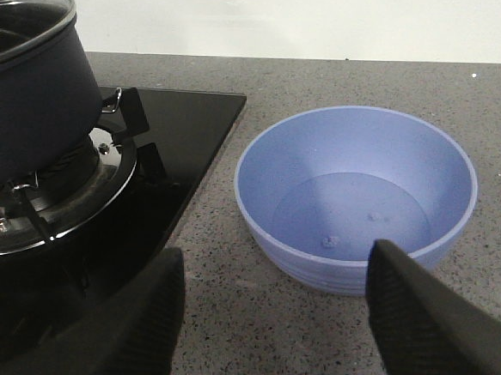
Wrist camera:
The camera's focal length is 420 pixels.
Input: Tell me whether the bowl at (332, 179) is left or right of the end effector.
a: left b: right
Output: b
Input: How does the arm need to move the fingertips, in the gripper frame, to reach the pot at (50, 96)?
a: left: 15.7 cm, up: 0.9 cm, forward: 19.6 cm b: right: 15.7 cm, up: 0.9 cm, forward: 19.6 cm
Output: a
Input: Tell me the along-axis distance from the gripper's tips to the bowl.
a: 44.5 cm b: 21.1 cm
Output: b
